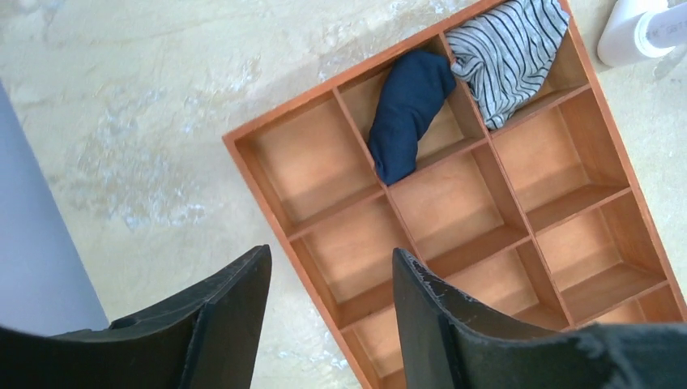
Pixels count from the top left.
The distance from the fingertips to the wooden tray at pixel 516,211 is 0.185 m.
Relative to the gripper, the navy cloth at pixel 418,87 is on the right.
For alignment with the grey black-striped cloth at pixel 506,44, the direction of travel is right.
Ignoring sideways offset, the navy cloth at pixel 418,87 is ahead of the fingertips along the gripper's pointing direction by 0.144 m.
